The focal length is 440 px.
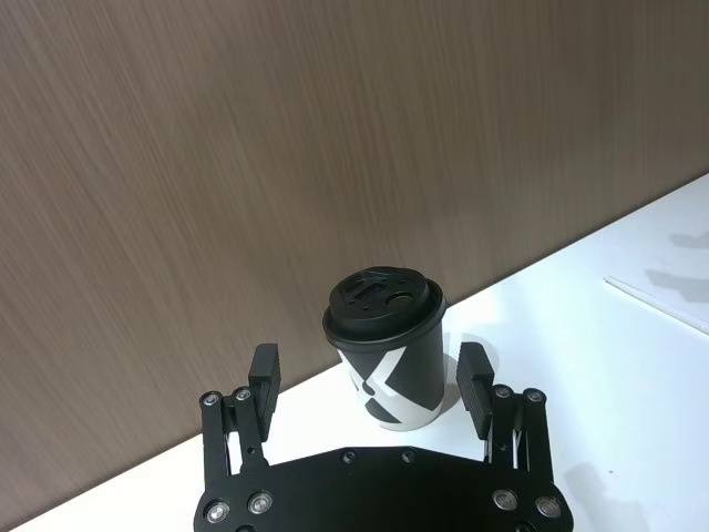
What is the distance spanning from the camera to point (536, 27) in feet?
1.364

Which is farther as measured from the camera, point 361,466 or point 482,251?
point 482,251

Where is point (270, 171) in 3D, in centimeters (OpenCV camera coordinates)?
(-6.7, -7.8, 35.2)

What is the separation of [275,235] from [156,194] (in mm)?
97

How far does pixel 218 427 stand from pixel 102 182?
23.6 cm

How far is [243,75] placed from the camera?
1.059 ft

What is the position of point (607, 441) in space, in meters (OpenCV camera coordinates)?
(0.166, 0.113, 0.282)

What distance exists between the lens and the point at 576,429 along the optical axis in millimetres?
296

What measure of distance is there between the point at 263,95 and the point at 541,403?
289 millimetres

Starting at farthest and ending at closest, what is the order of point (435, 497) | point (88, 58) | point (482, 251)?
point (482, 251) → point (88, 58) → point (435, 497)

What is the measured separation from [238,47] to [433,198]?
0.712ft

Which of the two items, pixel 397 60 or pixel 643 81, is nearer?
pixel 397 60

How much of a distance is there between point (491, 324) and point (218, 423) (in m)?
0.330

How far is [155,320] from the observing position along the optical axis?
350 mm

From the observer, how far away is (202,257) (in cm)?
35.0

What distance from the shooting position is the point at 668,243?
18.60 inches

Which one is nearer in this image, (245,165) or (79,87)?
(79,87)

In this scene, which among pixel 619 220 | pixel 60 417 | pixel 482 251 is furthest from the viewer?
pixel 619 220

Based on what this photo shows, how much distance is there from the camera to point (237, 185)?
345 mm

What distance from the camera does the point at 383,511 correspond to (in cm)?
11.0

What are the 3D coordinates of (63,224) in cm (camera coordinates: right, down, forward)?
(-20.4, -3.1, 30.4)

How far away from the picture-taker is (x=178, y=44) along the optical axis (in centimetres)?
30.0
